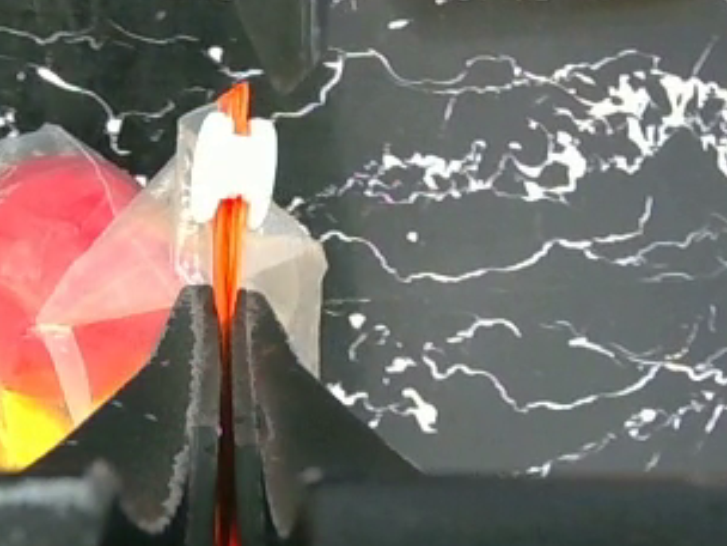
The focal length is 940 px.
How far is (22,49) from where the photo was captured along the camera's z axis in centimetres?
36.9

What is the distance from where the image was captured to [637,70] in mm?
518

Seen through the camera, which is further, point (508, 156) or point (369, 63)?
point (508, 156)

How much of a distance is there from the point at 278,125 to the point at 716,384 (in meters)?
0.281

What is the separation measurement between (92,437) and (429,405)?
1.220 ft

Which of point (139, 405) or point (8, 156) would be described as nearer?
point (139, 405)

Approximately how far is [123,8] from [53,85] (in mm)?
46

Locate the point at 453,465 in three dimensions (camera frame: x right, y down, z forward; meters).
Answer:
(0.040, 0.089, 0.458)

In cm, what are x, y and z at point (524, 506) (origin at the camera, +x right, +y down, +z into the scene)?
(0.6, 0.8, 3.6)

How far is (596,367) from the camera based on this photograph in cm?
49.8

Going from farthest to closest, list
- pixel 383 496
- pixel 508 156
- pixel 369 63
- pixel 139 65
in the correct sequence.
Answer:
pixel 508 156 → pixel 369 63 → pixel 139 65 → pixel 383 496

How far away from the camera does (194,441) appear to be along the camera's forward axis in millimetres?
88

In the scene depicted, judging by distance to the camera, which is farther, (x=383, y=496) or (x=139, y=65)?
(x=139, y=65)

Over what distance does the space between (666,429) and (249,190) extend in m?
0.433

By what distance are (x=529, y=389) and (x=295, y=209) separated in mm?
150

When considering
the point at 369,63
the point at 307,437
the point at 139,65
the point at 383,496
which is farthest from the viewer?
the point at 369,63

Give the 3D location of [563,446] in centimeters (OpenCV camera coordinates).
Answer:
(9.6, 8.4, 48.7)

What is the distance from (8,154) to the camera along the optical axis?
1.191 feet

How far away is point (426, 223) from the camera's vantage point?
45.5 cm

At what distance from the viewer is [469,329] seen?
0.464m

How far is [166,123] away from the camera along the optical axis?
1.303ft

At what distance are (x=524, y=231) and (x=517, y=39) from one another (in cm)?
9.8

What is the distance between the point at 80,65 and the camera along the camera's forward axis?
0.380 metres
